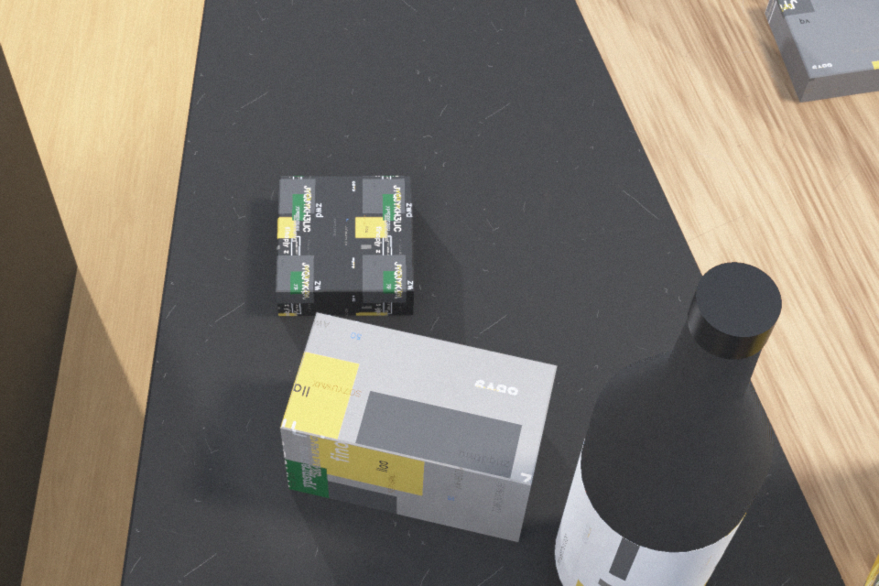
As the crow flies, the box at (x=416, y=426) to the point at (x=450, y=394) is 2.4 centimetres.
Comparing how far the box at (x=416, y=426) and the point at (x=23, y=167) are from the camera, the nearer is the box at (x=416, y=426).
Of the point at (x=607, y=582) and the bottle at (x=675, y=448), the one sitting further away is the point at (x=607, y=582).
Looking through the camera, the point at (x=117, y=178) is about 162.2 centimetres away.
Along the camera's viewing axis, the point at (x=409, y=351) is 75.8 centimetres out.
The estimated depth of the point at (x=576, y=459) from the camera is 81.8 centimetres.
